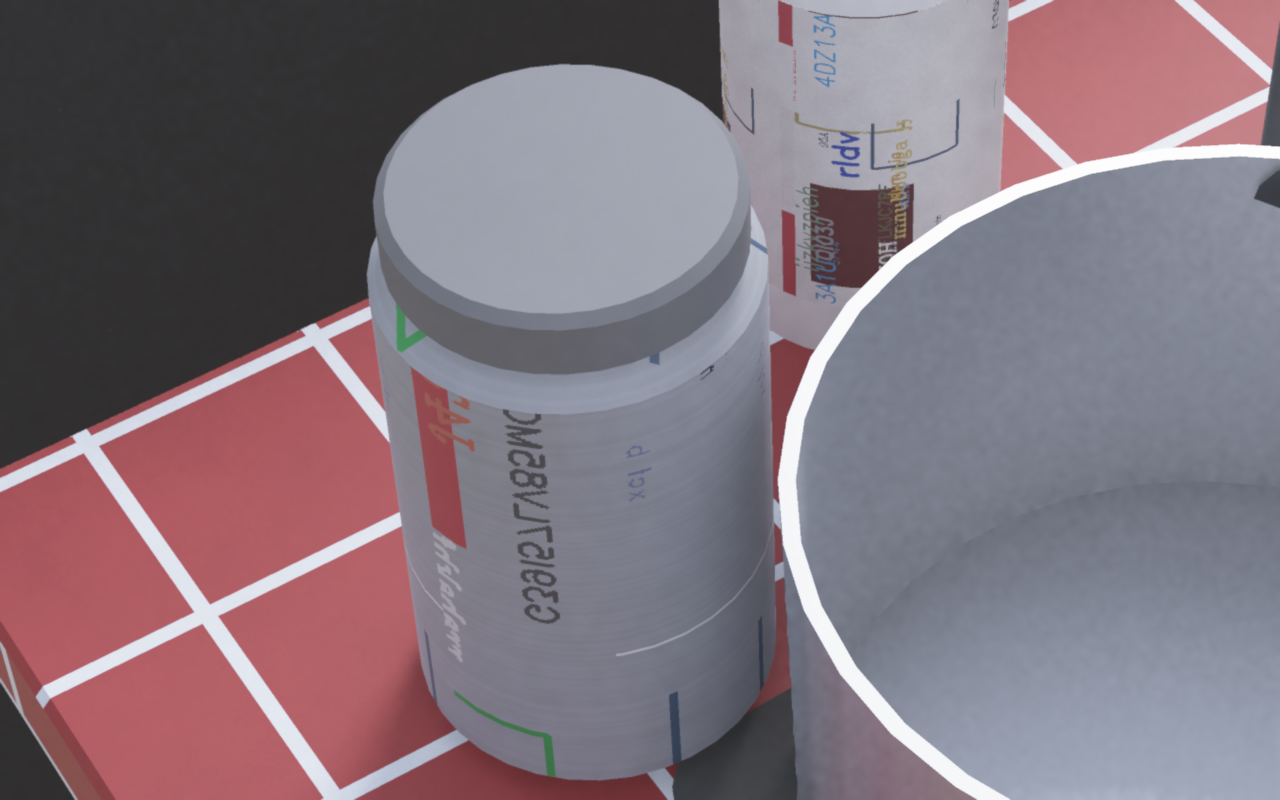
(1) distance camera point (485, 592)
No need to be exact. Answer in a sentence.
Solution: As far as I can tell, point (485, 592) is 0.64 metres from the camera.
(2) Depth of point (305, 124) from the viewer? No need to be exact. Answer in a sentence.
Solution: In camera coordinates, point (305, 124) has a depth of 0.95 metres.
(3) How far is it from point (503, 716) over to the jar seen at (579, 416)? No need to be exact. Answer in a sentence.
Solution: The actual distance between point (503, 716) and the jar seen at (579, 416) is close to 0.09 metres.
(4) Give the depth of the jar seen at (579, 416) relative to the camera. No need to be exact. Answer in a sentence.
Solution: From the lens, the jar seen at (579, 416) is about 0.60 metres away.
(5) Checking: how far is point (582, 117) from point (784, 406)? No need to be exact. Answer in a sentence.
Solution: distance from point (582, 117) to point (784, 406) is roughly 0.15 metres
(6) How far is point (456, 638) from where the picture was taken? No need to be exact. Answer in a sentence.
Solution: The distance from the camera to point (456, 638) is 0.66 metres.
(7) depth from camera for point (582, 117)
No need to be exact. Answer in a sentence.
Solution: Along the camera's viewing axis, point (582, 117) is 0.62 metres out.
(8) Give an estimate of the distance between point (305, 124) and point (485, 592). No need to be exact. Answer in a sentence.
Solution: Point (485, 592) lies at a distance from point (305, 124) of about 0.33 metres.
